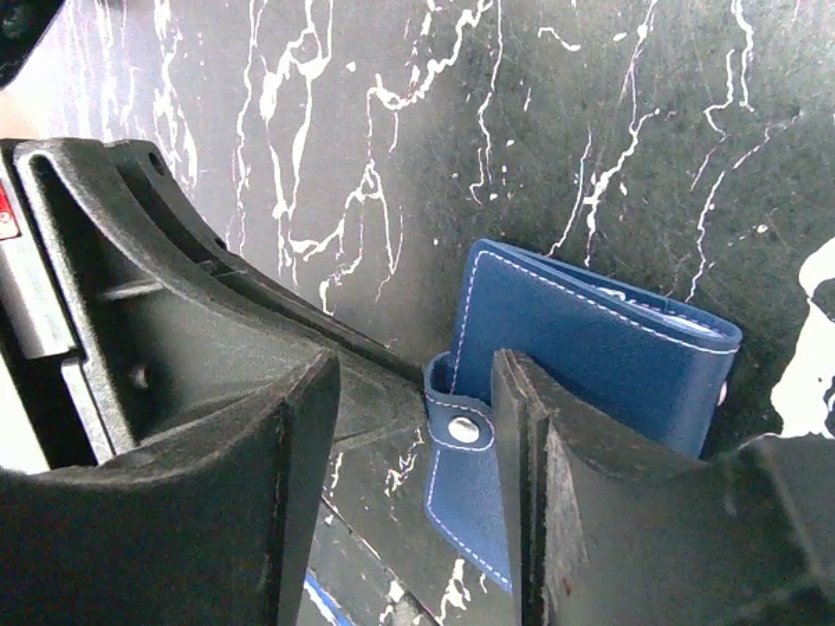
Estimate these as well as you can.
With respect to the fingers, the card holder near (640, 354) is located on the right.
